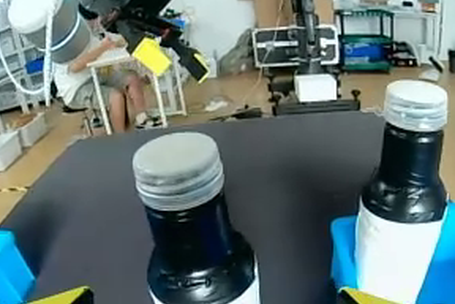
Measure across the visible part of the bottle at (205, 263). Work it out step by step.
Actual span ~ 5.8 cm
Edge pixels: (148, 271), (254, 257)
Apparent span = sqrt((254 - 148)**2 + (271 - 257)**2) = 107 px
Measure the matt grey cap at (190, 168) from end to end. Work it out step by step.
Actual span ~ 3.7 cm
Edge pixels: (136, 179), (222, 163)
Apparent span = sqrt((222 - 136)**2 + (179 - 163)**2) = 87 px
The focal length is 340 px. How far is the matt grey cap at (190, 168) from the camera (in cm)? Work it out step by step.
Depth = focal length * actual span / apparent span = 340 * 3.7 / 87 = 14.5 cm
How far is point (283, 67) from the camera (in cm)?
344.4
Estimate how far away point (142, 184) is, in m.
0.141
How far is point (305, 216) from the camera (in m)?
0.404
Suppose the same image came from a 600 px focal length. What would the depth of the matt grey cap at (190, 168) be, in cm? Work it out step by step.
Depth = focal length * actual span / apparent span = 600 * 3.7 / 87 = 25.5 cm
